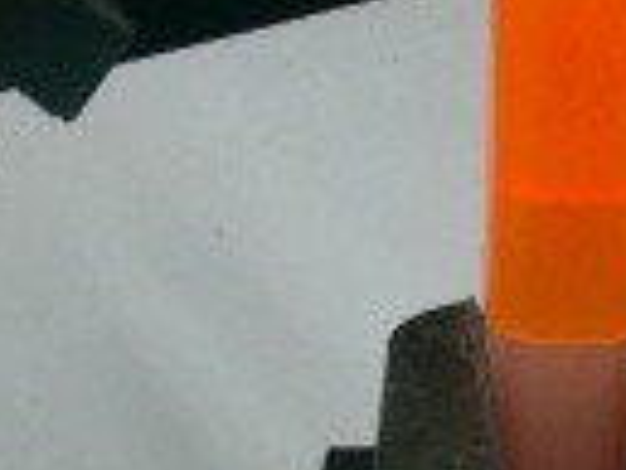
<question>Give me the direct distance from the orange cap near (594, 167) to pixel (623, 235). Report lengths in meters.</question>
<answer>0.006 meters</answer>
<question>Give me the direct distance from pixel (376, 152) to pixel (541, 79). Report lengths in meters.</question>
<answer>0.380 meters</answer>
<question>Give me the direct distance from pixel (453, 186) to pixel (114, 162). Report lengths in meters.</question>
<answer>0.143 meters</answer>
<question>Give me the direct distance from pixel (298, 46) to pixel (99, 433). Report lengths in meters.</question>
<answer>0.270 meters</answer>
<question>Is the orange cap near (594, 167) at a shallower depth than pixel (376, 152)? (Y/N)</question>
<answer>Y</answer>
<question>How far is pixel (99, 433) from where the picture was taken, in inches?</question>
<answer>13.0 inches</answer>
